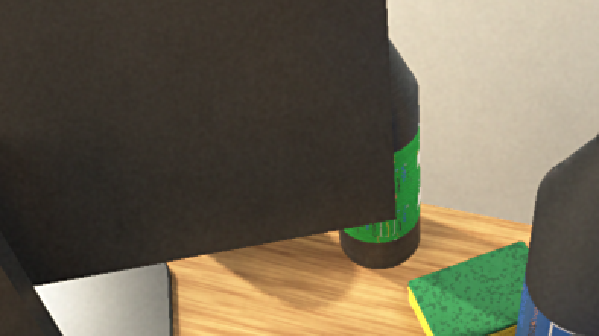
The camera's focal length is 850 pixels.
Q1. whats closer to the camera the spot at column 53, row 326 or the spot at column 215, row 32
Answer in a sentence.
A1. Comparing the spot at column 53, row 326 and the spot at column 215, row 32, the smaller distance from the camera belongs to the spot at column 215, row 32.

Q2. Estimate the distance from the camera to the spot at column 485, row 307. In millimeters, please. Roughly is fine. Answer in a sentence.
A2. From where the picture was taken, the spot at column 485, row 307 is about 696mm away.

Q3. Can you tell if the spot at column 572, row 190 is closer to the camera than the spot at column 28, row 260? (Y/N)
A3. Y

